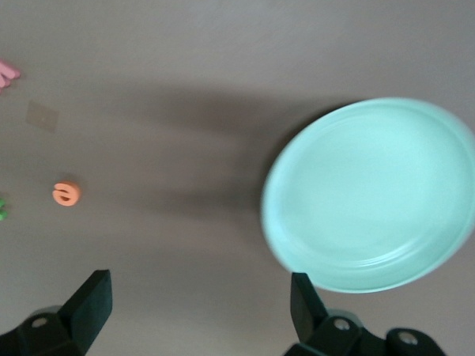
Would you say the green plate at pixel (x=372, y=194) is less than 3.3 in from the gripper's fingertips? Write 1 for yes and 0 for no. 0
